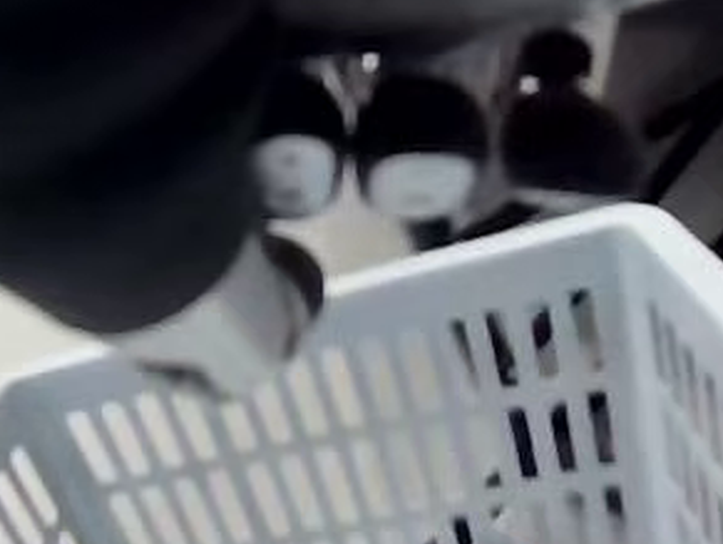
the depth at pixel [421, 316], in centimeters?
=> Close to 31.7cm.
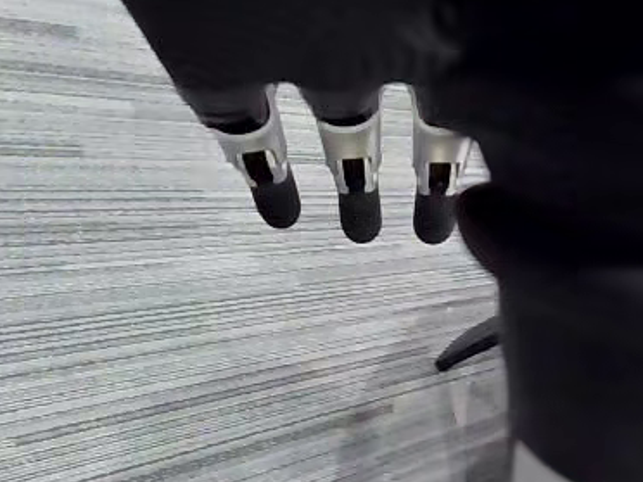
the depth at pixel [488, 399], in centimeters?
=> Close to 74.0cm.
